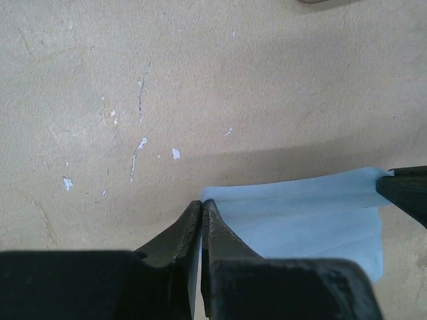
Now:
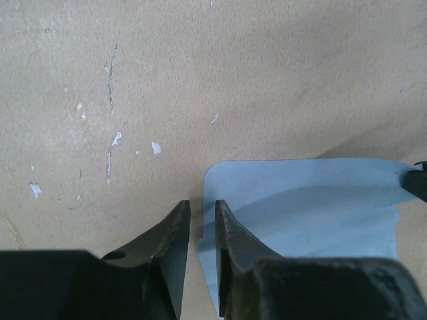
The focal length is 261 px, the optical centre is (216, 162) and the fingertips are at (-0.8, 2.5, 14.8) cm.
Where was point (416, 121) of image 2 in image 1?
[406, 144]
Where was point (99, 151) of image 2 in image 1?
[125, 153]
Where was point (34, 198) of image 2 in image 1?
[65, 190]
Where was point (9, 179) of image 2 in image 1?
[46, 172]
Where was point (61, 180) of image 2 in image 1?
[91, 176]
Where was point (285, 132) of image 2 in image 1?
[289, 147]
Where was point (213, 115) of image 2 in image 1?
[227, 128]
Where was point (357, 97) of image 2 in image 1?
[355, 120]
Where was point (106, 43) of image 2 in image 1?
[141, 61]
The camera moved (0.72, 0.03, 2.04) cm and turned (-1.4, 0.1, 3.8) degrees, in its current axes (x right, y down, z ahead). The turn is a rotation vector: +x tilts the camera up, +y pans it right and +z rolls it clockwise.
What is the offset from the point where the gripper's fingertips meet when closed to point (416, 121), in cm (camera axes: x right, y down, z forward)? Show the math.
In image 1: (406, 144)
Lens distortion: small
Without the rotation = (406, 144) rotated by (1.4, -0.1, -3.8) degrees = (404, 125)
Shift in x = 404 − 416 = -12 px
Pixels from centre = 404 − 216 = 188 px
Depth = (focal length × move right − pixels from centre × move ahead) / shift = (261 × 0.72 − 188 × 2.04) / (-12) = (187.92 − 383.52) / (-12) = -195.6 / (-12) = 16.3 cm
Right of the camera ≈ 12.7 cm
Down from the camera ≈ -2.6 cm
Offset = (right, down, depth) − fingertips = (12.7, -2.6, 16.3) − (-0.8, 2.5, 14.8) = (13.5, -5.1, 1.5) cm
Between the fingers? no
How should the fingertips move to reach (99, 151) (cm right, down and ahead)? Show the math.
In image 1: (125, 153)
Lens distortion: small
Without the rotation = (125, 153) rotated by (1.4, -0.1, -3.8) degrees = (124, 153)
Shift in x = 124 − 99 = 25 px
Pixels from centre = 124 − 216 = -92 px
Depth = (focal length × move right − pixels from centre × move ahead) / shift = (261 × 0.72 − (-92) × 2.04) / 25 = (187.92 − (-187.68)) / 25 = 375.6 / 25 = 15.0 cm
Right of the camera = (x − centre x) × depth / focal length = (99 − 216) × 15.0 / 261 = -6.7 cm
Down from the camera = (y − centre y) × depth / focal length = (151 − 162) × 15.0 / 261 = -0.6 cm
Offset = (right, down, depth) − fingertips = (-6.7, -0.6, 15.0) − (-0.8, 2.5, 14.8) = (-5.9, -3.1, 0.2) cm
Between the fingers? no
